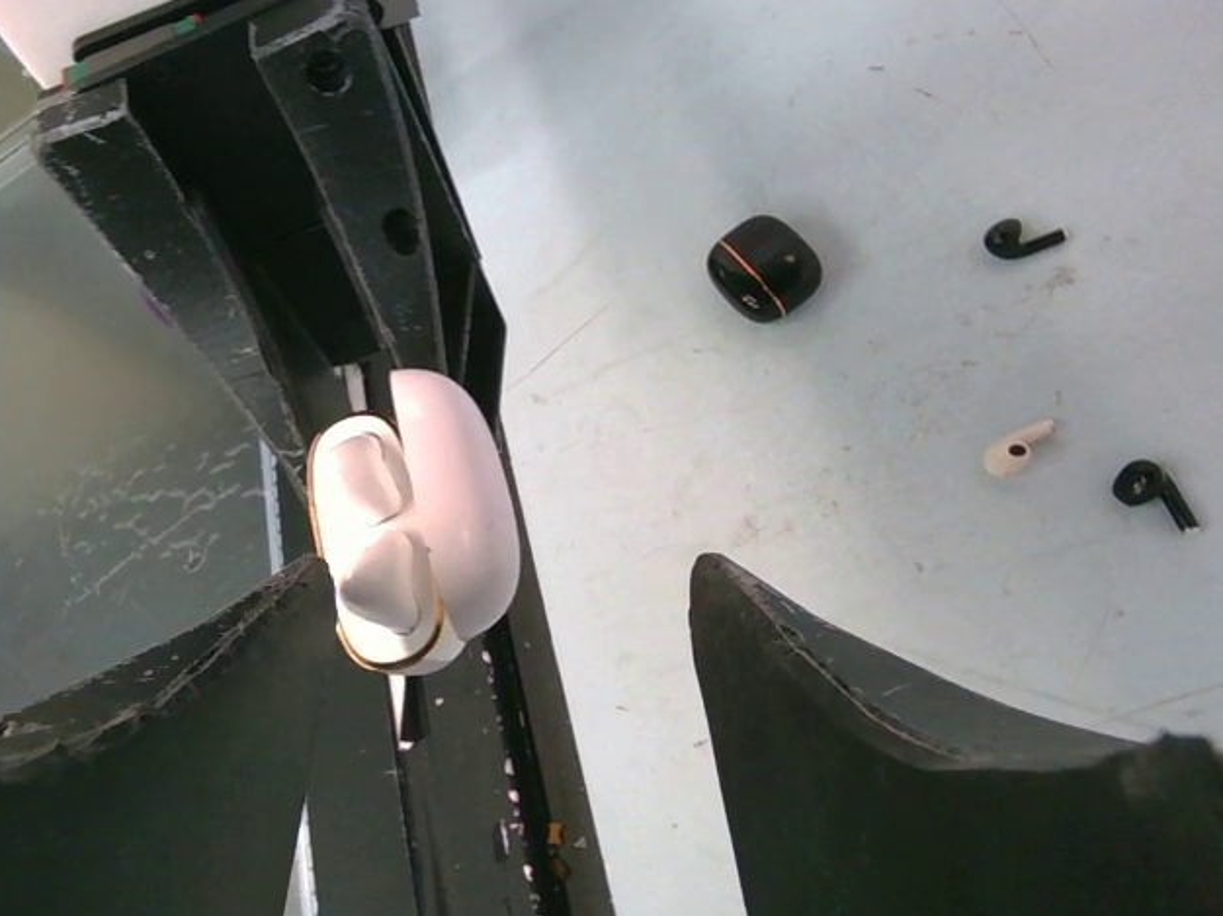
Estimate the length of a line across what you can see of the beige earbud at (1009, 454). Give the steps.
Physical size ≈ 3.1 cm
Edges: (990, 474), (1044, 420)
Size in the image = √((1044 − 990)² + (474 − 420)²) = 76 px
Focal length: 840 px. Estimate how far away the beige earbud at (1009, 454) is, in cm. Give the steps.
Depth = focal length × physical size ÷ size in the image = 840 × 3.1 ÷ 76 = 34.3 cm
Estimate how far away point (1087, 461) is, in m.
0.33
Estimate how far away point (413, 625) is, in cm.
15.5
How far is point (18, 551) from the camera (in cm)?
62.0
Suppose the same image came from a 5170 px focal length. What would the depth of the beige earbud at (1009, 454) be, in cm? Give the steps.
Depth = focal length × physical size ÷ size in the image = 5170 × 3.1 ÷ 76 = 210.9 cm
